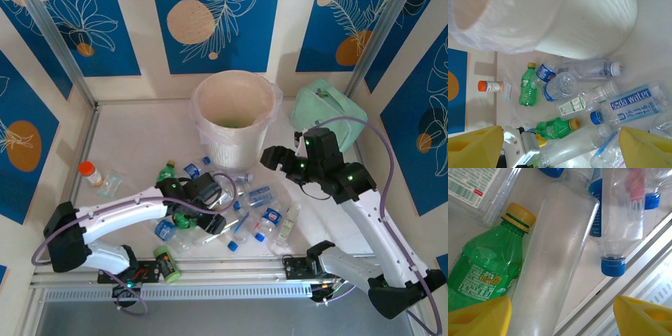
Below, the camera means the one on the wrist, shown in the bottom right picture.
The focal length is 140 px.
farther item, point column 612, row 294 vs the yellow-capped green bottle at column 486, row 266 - Point column 612, row 294.
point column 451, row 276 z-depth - 4.7 inches.
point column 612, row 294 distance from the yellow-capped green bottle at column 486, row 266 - 7.6 inches.
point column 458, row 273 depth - 4.7 inches.
